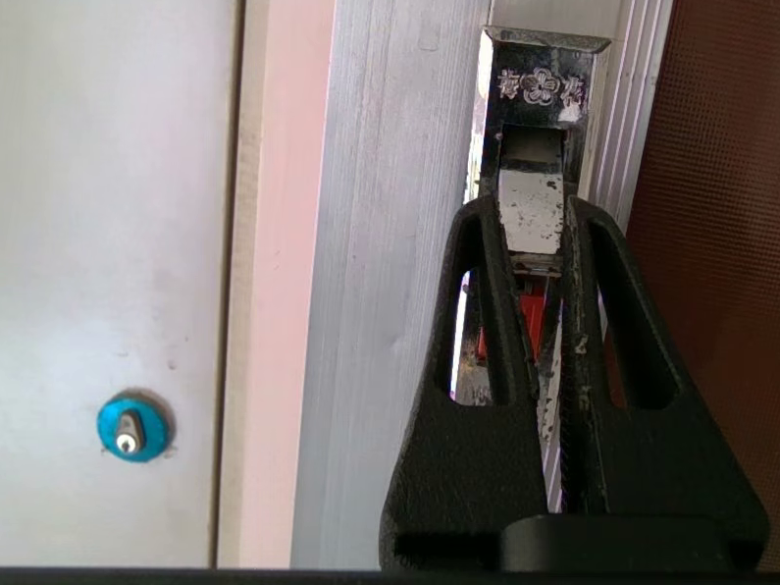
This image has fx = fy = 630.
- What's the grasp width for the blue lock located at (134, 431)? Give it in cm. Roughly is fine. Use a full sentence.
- A gripper closing on the blue lock located at (134, 431) needs an opening of about 5cm.
